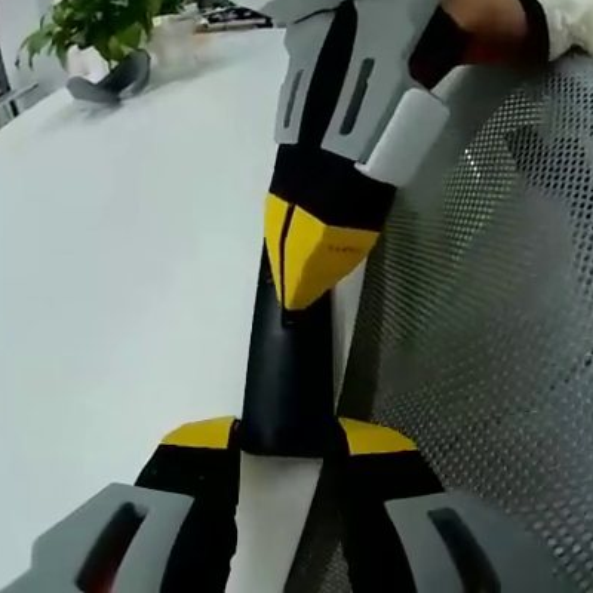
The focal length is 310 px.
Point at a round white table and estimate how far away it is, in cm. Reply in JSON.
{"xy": [55, 282], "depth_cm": 17.9}
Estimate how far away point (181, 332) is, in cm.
15.6
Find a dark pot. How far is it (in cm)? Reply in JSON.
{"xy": [131, 74], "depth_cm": 47.3}
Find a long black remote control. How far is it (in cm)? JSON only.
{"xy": [283, 378], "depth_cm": 12.6}
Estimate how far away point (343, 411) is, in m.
0.128
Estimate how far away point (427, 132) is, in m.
0.079
